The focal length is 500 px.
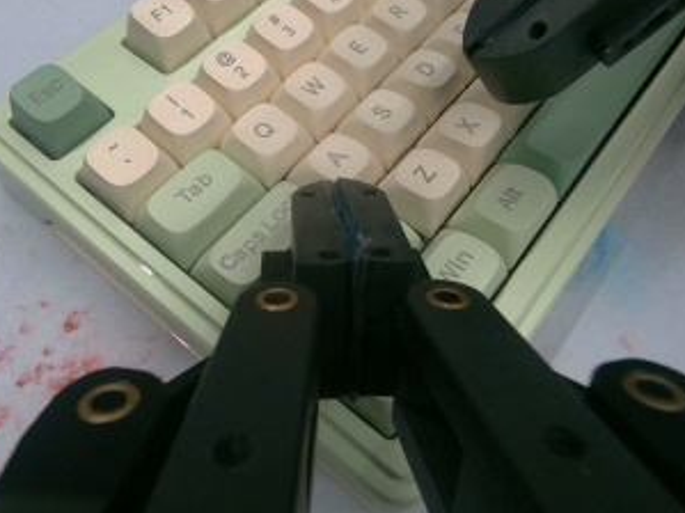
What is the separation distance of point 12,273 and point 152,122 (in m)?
0.06

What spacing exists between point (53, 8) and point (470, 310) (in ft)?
0.68

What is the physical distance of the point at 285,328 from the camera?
69 millimetres

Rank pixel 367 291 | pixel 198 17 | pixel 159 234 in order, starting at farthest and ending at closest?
pixel 198 17
pixel 159 234
pixel 367 291

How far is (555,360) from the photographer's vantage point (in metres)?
0.13

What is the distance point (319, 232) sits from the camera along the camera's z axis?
3.47 inches

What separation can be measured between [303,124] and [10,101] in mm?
71

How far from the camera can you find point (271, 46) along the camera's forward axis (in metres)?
0.13

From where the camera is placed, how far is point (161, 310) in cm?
10.9

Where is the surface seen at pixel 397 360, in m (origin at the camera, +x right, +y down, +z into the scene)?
(0.009, 0.017, 0.084)

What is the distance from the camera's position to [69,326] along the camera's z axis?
5.00 inches

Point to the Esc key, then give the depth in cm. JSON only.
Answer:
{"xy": [49, 95], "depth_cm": 11.4}

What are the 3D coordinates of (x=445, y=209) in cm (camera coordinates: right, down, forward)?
(2.3, -1.1, 11.6)

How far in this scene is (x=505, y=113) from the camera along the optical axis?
12.7cm

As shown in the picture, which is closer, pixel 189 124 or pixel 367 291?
pixel 367 291

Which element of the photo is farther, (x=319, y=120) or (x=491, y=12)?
(x=319, y=120)

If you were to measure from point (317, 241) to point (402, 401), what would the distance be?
0.099 ft

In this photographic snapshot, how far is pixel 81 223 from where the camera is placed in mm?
112
